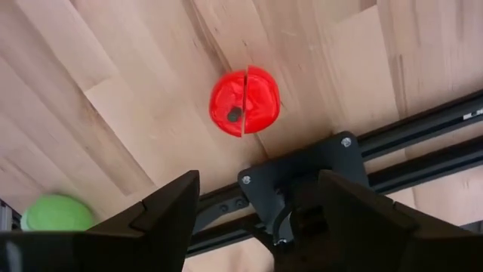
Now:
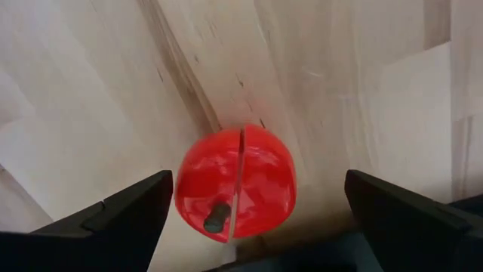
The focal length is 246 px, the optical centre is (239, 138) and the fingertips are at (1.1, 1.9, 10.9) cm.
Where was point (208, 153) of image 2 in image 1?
[226, 82]
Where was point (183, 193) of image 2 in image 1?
[212, 108]
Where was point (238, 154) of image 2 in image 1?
[244, 79]
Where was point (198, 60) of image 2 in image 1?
[217, 30]
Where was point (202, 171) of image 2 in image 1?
[223, 92]
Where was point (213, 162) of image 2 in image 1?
[229, 86]
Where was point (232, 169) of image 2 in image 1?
[241, 89]
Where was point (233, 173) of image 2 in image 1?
[241, 90]
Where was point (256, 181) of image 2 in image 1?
[256, 95]
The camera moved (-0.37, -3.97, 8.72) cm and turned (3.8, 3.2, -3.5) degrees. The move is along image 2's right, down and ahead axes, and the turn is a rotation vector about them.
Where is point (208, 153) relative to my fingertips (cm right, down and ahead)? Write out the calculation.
Same point in image 1: (226, 82)
Lens distortion: small
Corrected for the turn = (226, 82) rotated by (-3.8, -3.2, 3.5) degrees = (215, 98)
Shift in y = 98 - 153 = -55 px
Pixels from centre = 98 - 138 = -40 px
Depth = (focal length * move down - pixels from centre * move ahead) / shift = (246 * (-3.97) - (-40) * 8.72) / (-55) = (-976.62 - (-348.8)) / (-55) = -627.82 / (-55) = 11.4 cm
Right of the camera = (x - centre x) * depth / focal length = (208 - 239) * 11.4 / 246 = -1.4 cm
Down from the camera = (y - centre y) * depth / focal length = (153 - 138) * 11.4 / 246 = 0.7 cm
Offset = (right, down, depth) - fingertips = (-1.4, 0.7, 11.4) - (1.1, 1.9, 10.9) = (-2.5, -1.2, 0.5) cm
Would closing now pinch that exact spot? maybe
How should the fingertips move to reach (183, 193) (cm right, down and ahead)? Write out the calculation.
Same point in image 1: (212, 108)
Lens distortion: small
Corrected for the turn = (212, 108) rotated by (-3.8, -3.2, 3.5) degrees = (200, 122)
Shift in y = 122 - 193 = -71 px
Pixels from centre = 122 - 138 = -16 px
Depth = (focal length * move down - pixels from centre * move ahead) / shift = (246 * (-3.97) - (-16) * 8.72) / (-71) = (-976.62 - (-139.52)) / (-71) = -837.1 / (-71) = 11.8 cm
Right of the camera = (x - centre x) * depth / focal length = (183 - 239) * 11.8 / 246 = -2.7 cm
Down from the camera = (y - centre y) * depth / focal length = (193 - 138) * 11.8 / 246 = 2.6 cm
Offset = (right, down, depth) - fingertips = (-2.7, 2.6, 11.8) - (1.1, 1.9, 10.9) = (-3.8, 0.7, 0.9) cm
Would closing now pinch that exact spot? maybe
